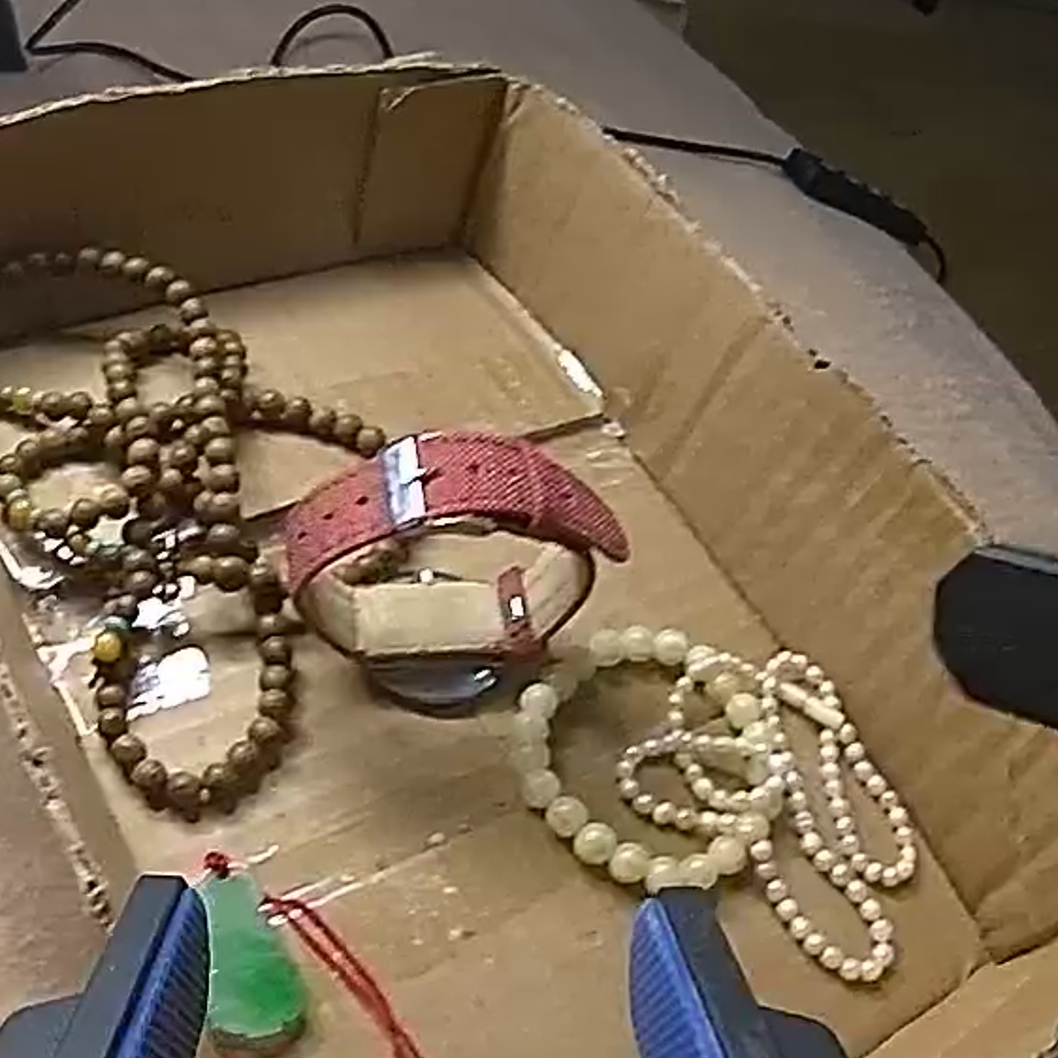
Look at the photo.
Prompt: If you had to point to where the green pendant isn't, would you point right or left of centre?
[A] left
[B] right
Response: B

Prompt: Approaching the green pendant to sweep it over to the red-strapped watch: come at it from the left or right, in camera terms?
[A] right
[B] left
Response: B

